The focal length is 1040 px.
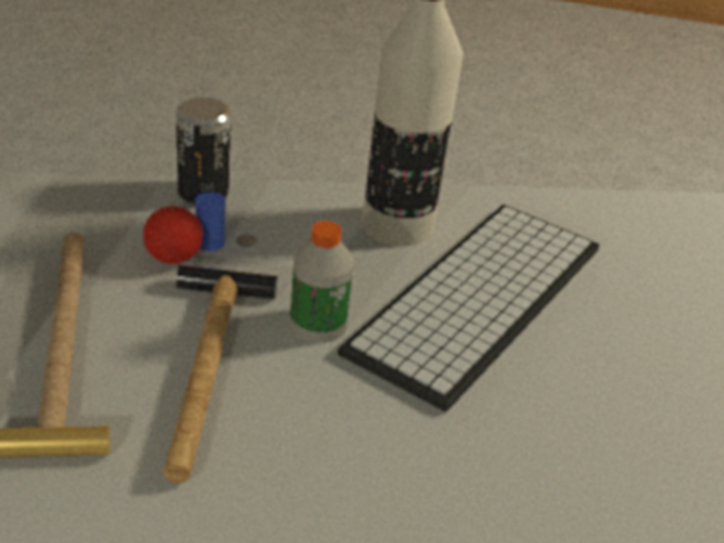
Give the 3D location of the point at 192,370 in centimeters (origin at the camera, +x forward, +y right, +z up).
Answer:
(101.4, -16.7, -9.8)

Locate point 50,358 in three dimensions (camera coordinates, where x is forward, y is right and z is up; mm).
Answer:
(1003, -308, -86)

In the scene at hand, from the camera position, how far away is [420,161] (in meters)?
1.184

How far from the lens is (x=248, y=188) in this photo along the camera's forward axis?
1.324 m

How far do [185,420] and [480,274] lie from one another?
0.405m

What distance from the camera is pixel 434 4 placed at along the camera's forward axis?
43.41 inches

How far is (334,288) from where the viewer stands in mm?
1057

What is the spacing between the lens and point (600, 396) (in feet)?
3.534

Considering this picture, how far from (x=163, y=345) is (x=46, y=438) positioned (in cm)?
18.7

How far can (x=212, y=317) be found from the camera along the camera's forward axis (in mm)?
1074

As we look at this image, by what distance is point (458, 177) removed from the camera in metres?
2.672

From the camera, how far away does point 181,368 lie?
1044 millimetres

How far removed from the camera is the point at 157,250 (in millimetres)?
1148

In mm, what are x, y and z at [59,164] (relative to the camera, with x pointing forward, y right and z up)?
(2553, -760, 269)
